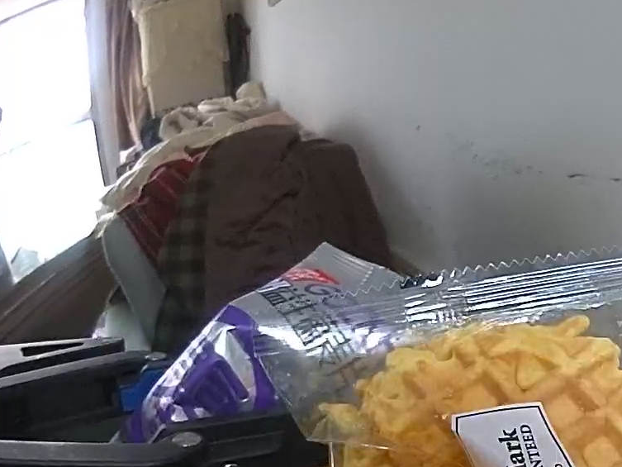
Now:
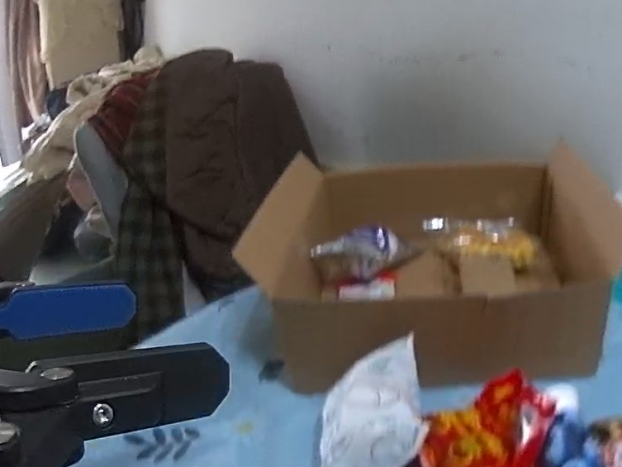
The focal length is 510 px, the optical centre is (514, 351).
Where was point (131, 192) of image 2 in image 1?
[167, 305]
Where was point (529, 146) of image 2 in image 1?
out of view
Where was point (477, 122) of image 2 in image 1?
hidden
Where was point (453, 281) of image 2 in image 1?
out of view
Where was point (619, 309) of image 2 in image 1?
out of view
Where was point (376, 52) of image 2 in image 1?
[469, 146]
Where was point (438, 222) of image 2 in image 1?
out of view
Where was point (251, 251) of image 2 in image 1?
out of view
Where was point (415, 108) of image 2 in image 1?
[514, 228]
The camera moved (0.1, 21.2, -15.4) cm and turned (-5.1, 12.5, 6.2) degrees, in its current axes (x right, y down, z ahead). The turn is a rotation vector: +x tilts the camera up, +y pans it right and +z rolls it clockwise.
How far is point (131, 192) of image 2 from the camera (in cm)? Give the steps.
Match in image 1: (167, 305)
Lens distortion: too large to triangulate
Depth ~ 64.1 cm
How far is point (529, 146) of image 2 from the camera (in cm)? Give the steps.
Match in image 1: out of view, so can't triangulate
Depth ~ 74.1 cm
